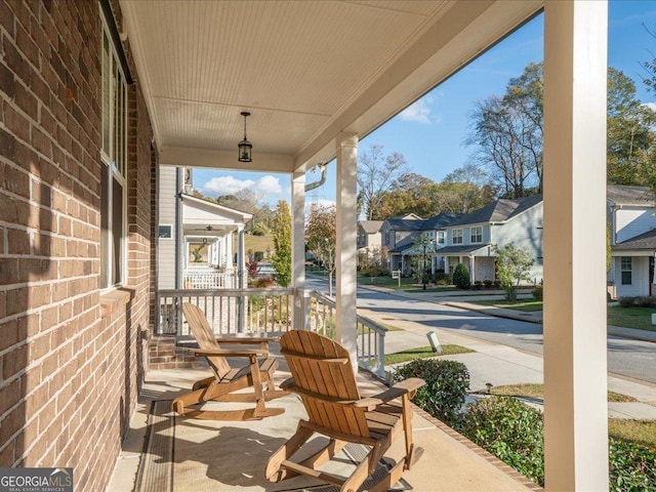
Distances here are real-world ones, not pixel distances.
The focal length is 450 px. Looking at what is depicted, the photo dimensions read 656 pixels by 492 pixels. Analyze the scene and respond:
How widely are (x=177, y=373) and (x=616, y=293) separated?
4823 millimetres

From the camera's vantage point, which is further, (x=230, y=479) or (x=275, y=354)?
(x=275, y=354)

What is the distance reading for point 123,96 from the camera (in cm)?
346

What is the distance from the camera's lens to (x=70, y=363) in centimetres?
157

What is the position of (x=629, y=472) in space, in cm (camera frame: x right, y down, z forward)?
(199, 149, 299)

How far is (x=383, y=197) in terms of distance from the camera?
27422mm

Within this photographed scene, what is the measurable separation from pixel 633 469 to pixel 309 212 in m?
17.3

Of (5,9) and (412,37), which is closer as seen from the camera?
(5,9)

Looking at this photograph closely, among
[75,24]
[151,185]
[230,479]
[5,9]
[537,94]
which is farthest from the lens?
[537,94]

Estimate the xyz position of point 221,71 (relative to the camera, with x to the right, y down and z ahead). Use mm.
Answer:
(-922, -1519, 3941)

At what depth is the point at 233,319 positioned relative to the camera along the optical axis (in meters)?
10.2

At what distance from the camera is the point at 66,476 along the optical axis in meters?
1.47

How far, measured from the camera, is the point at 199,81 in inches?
164

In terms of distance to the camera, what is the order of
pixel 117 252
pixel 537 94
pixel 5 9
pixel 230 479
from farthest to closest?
1. pixel 537 94
2. pixel 117 252
3. pixel 230 479
4. pixel 5 9

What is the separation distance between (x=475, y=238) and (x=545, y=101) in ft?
73.0

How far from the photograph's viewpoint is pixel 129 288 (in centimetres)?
331

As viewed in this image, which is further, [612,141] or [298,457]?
[612,141]

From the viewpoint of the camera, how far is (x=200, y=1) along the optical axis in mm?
2891

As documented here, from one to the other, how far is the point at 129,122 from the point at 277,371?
3.14 meters

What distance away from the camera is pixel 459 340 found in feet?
35.8

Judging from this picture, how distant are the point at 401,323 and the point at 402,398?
11303 millimetres

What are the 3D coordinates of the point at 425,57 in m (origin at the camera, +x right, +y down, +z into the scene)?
(0.68, -1.31, 3.15)

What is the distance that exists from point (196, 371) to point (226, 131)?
9.72ft
